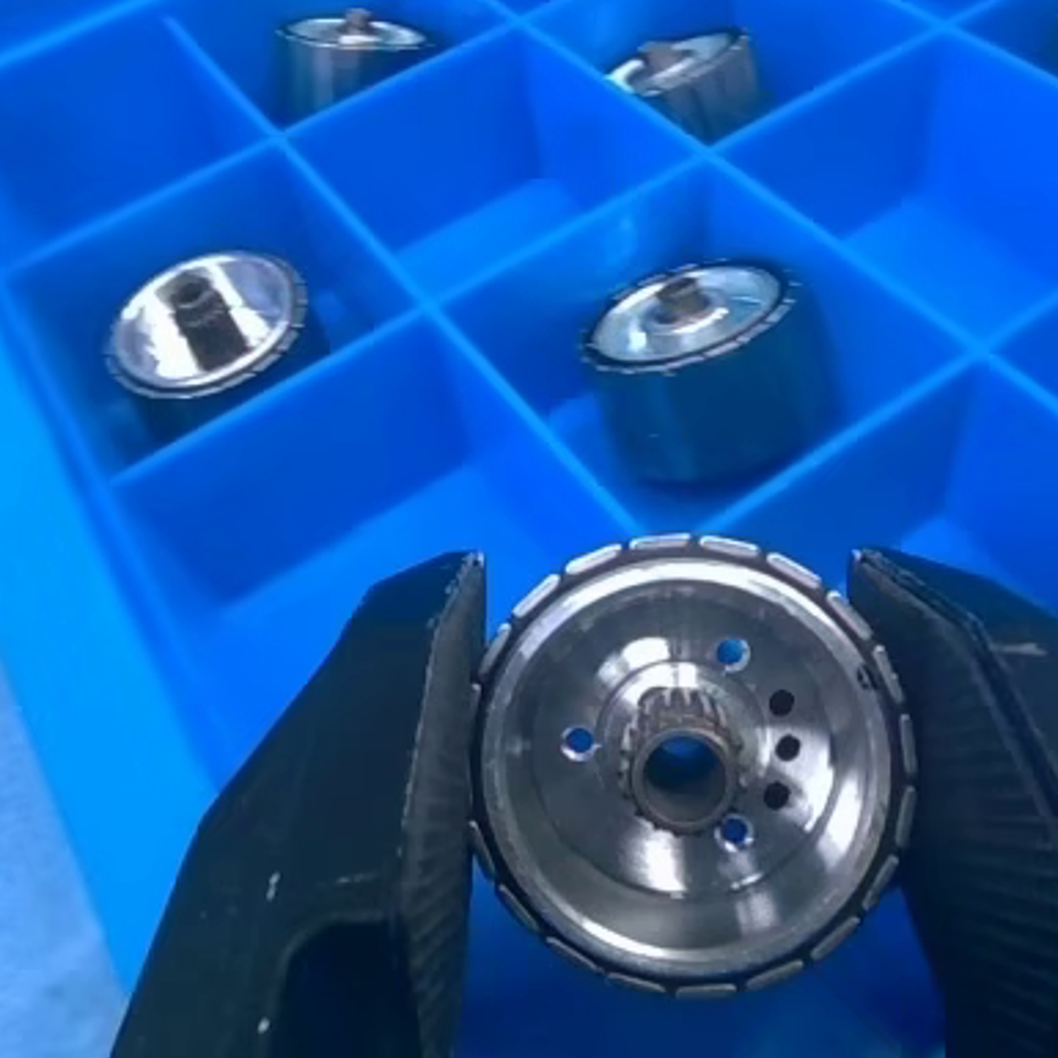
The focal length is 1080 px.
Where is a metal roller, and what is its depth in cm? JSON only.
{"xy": [693, 759], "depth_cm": 8.5}
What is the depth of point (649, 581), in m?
0.09
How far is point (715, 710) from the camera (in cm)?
8.5
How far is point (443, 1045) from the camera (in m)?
0.07
